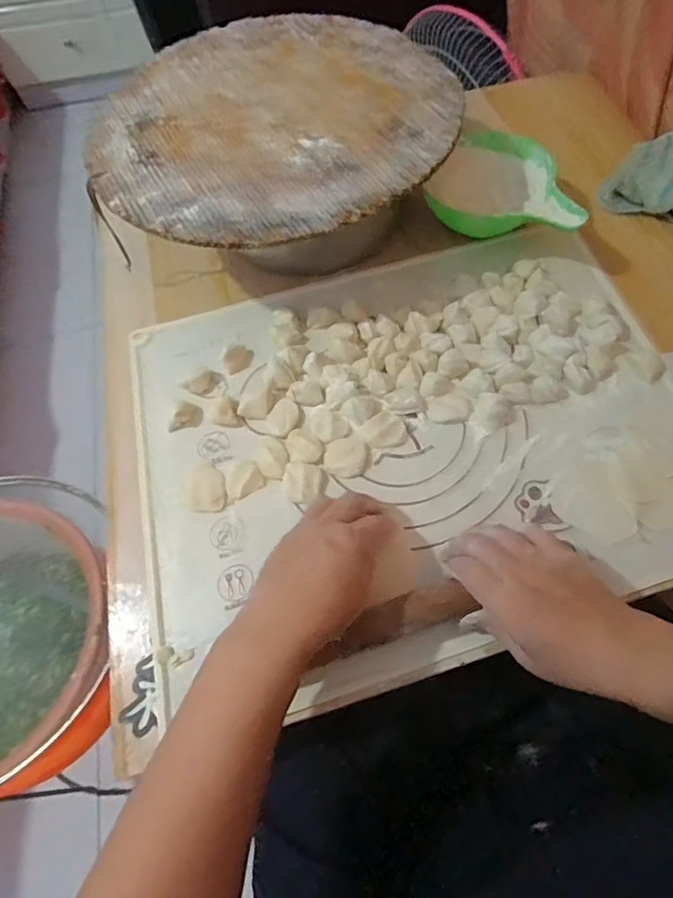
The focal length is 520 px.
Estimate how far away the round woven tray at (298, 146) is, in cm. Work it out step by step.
Endpoints: (86, 165), (463, 91)
Physical span ≈ 37.9 cm
Span in the image = √((463 − 86)² + (165 − 91)²) = 384 px
Depth = focal length × physical span / span in the image = 520 × 37.9 / 384 = 51.3 cm
